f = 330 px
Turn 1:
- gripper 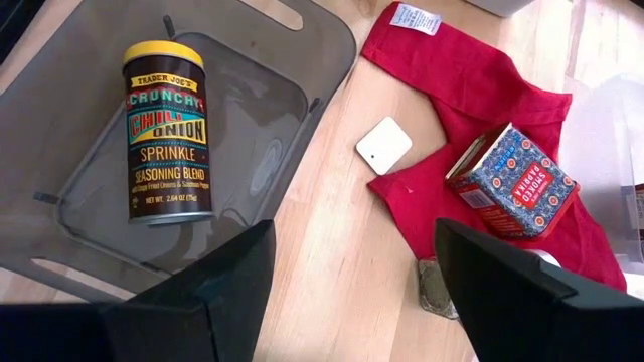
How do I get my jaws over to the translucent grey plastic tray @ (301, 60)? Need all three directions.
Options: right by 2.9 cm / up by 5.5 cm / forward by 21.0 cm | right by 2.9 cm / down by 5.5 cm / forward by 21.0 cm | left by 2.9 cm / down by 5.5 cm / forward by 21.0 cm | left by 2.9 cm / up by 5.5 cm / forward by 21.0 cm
left by 2.9 cm / up by 5.5 cm / forward by 21.0 cm
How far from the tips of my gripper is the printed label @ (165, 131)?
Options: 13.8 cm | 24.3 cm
13.8 cm
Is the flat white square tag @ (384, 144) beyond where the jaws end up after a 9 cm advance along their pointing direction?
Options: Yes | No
Yes
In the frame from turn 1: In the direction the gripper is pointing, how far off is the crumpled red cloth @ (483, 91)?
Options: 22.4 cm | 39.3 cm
22.4 cm
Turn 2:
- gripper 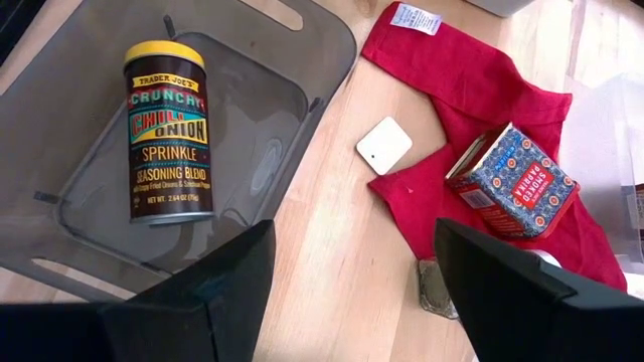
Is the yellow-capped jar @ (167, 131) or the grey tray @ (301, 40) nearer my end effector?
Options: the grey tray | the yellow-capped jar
the yellow-capped jar
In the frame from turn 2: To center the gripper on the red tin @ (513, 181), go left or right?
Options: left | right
right
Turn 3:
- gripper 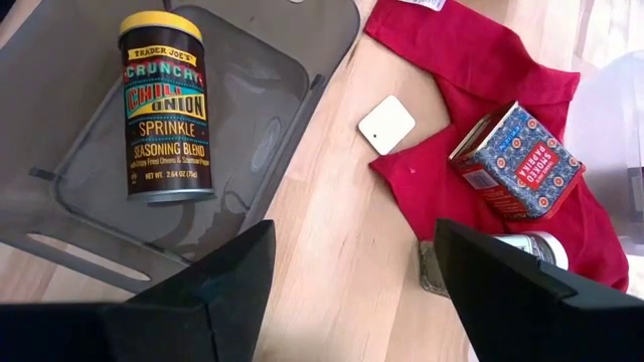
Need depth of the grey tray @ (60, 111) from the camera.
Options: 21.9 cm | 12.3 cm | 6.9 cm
21.9 cm
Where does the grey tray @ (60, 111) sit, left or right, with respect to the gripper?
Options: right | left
left
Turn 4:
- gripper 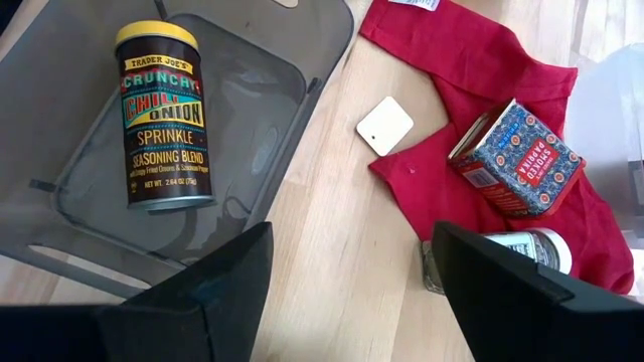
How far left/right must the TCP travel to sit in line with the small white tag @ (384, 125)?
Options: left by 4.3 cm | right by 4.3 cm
right by 4.3 cm
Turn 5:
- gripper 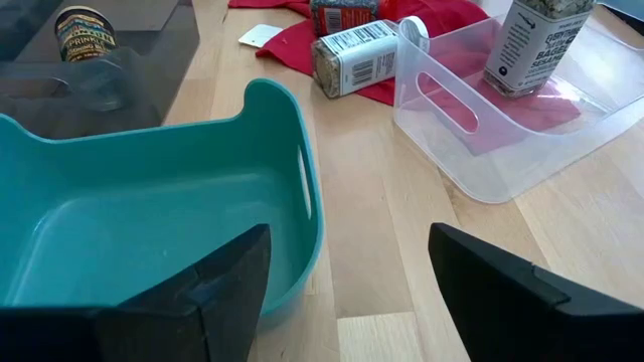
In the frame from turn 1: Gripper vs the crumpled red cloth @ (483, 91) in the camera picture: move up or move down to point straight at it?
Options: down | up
up
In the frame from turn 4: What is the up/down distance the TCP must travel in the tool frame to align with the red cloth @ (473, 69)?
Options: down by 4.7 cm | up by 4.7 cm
up by 4.7 cm
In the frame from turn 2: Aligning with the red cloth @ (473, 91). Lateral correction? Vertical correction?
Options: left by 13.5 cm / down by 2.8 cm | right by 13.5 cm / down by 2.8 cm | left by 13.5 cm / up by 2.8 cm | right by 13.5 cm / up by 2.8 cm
right by 13.5 cm / up by 2.8 cm
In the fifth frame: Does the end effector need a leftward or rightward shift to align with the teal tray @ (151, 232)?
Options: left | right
left
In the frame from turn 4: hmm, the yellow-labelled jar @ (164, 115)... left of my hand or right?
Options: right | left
left
